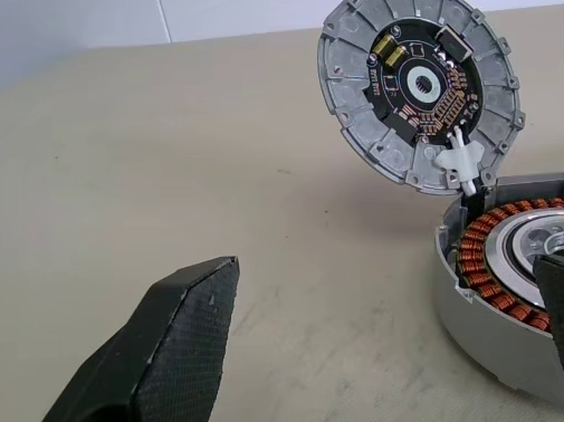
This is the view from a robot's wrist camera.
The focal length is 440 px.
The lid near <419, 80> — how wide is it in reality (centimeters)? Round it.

9 cm.

